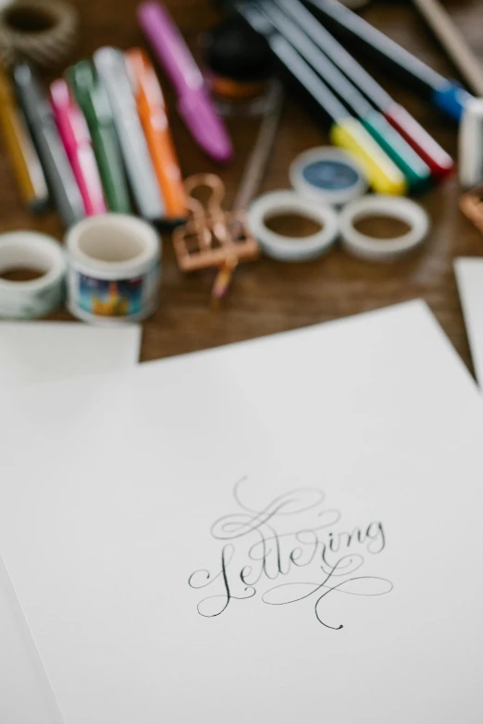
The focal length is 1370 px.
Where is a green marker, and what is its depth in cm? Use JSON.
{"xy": [101, 134], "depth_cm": 65.1}
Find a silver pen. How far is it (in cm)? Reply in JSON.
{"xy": [130, 132], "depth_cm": 65.4}
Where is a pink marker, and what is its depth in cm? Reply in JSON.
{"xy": [78, 147], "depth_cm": 64.4}
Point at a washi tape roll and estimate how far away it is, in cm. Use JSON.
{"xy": [113, 269], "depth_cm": 57.7}
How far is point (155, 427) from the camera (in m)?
0.564
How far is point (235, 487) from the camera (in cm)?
54.7
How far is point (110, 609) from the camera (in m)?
0.510
